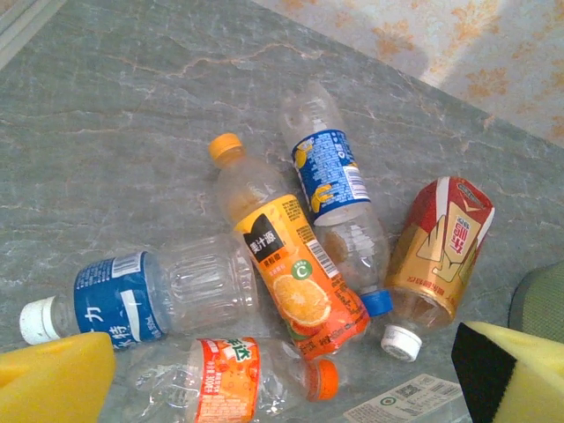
If a caption for this image read 'the orange-label bottle at [323, 313] is on the left, the blue-labelled bottle at [137, 297] is on the right', would the caption contain an error?
yes
For someone standing behind the camera and facing the same way, is the blue-labelled bottle at [137, 297] to their right or left of the orange-label bottle at [323, 313]?
left
